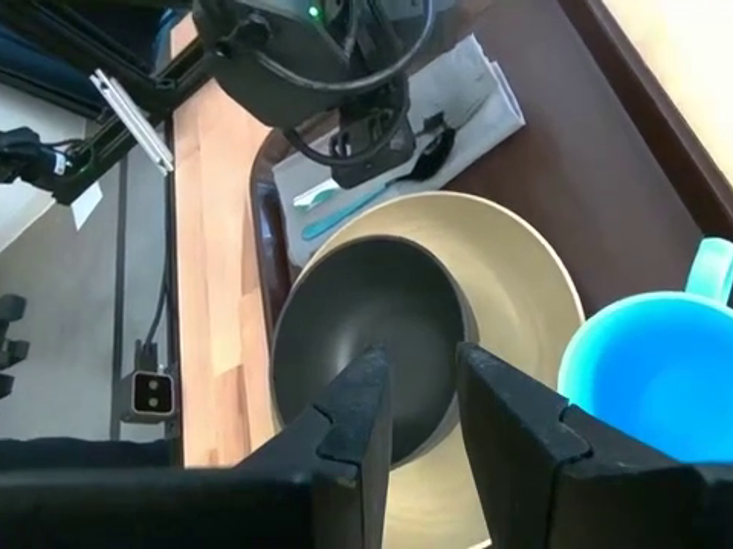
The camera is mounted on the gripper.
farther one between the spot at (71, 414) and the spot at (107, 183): spot at (107, 183)
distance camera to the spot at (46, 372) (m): 2.64
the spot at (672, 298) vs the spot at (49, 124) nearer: spot at (672, 298)
